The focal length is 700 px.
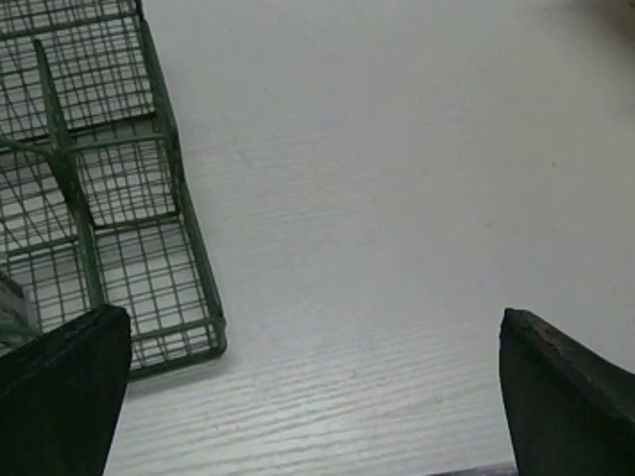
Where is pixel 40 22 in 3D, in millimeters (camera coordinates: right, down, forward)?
(-199, -155, 508)

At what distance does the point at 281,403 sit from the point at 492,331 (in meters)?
0.131

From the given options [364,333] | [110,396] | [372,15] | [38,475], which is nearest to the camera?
[38,475]

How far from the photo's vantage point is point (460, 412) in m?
0.386

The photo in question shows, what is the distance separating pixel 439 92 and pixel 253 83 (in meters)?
0.132

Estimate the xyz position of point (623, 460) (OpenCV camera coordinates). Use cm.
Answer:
(3.6, 2.7, 8.2)

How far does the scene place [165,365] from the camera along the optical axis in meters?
0.386

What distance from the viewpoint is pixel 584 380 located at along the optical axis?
9.9 centimetres

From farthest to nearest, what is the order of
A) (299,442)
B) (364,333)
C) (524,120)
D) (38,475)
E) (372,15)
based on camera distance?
(372,15) > (524,120) > (364,333) > (299,442) > (38,475)

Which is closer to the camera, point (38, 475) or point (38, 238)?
point (38, 475)

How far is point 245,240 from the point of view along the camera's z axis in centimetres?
43.2

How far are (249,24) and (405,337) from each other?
26.4 cm

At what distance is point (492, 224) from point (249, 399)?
18.9cm

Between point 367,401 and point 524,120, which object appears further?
point 524,120

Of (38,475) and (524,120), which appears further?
(524,120)

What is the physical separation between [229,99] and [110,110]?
80mm

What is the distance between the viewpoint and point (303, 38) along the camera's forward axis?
1.697 ft

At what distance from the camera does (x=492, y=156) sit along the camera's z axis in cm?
47.4

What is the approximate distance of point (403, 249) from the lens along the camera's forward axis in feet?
1.425

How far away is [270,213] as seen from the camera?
44.2 cm

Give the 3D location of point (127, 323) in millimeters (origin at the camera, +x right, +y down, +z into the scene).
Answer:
(-41, 18, 153)

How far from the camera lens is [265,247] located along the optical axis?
43.0cm

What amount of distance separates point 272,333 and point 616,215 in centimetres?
23.9
